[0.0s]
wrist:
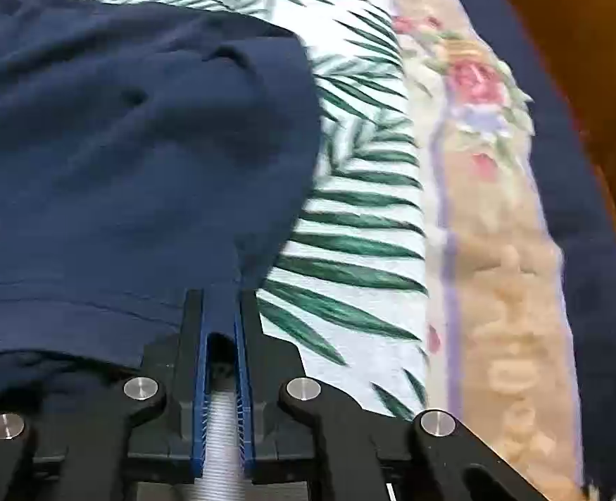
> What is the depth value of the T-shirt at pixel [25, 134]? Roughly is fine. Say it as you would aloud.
Fifteen centimetres.
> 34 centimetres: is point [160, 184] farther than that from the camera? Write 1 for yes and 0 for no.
0
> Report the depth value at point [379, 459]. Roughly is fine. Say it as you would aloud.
Seven centimetres.
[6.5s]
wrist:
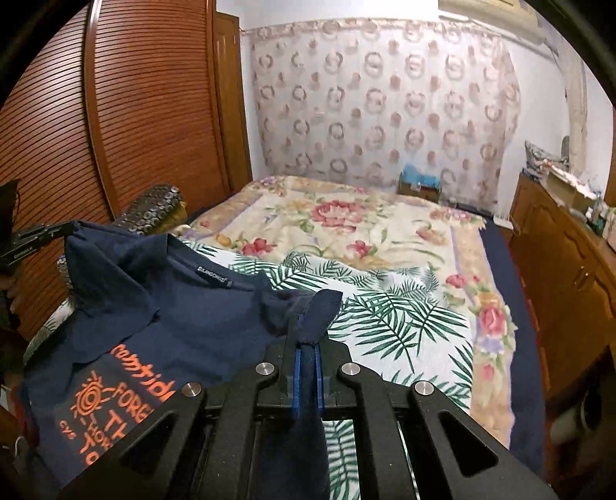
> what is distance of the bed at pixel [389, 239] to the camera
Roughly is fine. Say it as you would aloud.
Eighty-two centimetres.
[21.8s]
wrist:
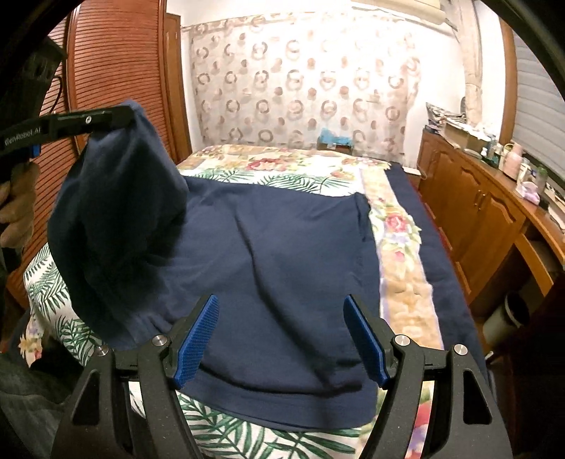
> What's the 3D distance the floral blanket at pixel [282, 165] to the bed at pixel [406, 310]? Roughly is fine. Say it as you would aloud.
One hundred two centimetres.
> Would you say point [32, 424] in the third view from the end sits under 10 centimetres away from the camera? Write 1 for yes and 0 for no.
1
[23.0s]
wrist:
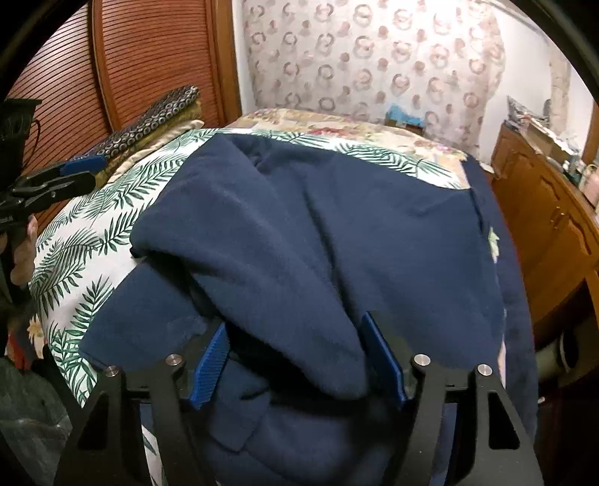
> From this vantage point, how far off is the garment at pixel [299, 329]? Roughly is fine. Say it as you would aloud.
Ten centimetres.
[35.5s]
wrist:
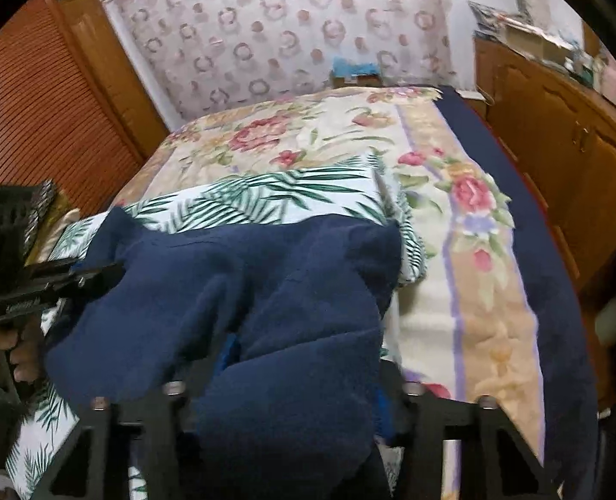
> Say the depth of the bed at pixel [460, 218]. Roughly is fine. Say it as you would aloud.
Fifty-one centimetres.
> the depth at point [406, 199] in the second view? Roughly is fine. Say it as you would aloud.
One hundred thirteen centimetres.
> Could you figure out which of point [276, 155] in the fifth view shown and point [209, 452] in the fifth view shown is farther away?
Point [276, 155] in the fifth view shown.
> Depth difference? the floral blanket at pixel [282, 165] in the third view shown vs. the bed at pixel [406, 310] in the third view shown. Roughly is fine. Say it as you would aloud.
Seventy-four centimetres.
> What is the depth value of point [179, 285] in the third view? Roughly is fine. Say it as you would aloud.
Twenty-four centimetres.
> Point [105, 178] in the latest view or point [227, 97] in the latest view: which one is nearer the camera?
Point [105, 178] in the latest view.
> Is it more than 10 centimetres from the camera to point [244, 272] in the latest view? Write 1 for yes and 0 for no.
1
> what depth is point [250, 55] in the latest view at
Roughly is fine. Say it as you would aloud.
One hundred forty-eight centimetres.
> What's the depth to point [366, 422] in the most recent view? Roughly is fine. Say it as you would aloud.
Seven centimetres.
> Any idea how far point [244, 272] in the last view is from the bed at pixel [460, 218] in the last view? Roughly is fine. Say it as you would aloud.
Fifty-two centimetres.
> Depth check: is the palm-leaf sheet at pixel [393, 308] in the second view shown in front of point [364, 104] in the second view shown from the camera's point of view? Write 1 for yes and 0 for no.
1
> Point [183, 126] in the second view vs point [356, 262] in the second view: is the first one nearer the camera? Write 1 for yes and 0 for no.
0
